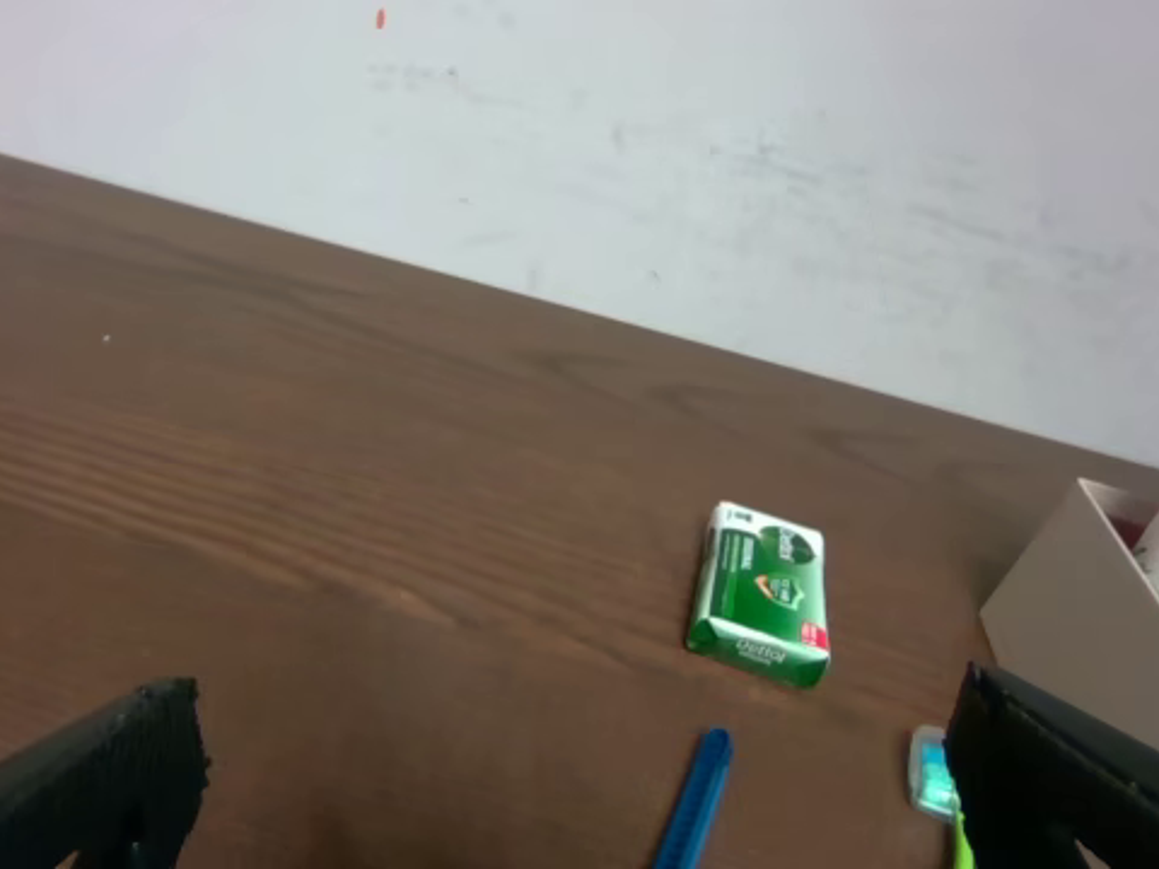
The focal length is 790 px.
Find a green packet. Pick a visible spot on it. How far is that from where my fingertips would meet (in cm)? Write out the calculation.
Where the fingertips would meet: pixel (553, 713), depth: about 9.5 cm
Green packet: pixel (756, 619), depth: about 33.1 cm
Ahead = object depth - fingertip depth = 33.1 - 9.5 = 23.6 cm
Right of the fingertips: about 8.3 cm
Down from the fingertips: about 4.3 cm
Total distance = sqrt(ahead^2 + right^2 + down^2) = sqrt(23.6^2 + 8.3^2 + 4.3^2) = 25.4 cm
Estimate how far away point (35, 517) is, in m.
0.317
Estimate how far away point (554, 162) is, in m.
0.565
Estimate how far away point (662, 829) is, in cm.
26.9
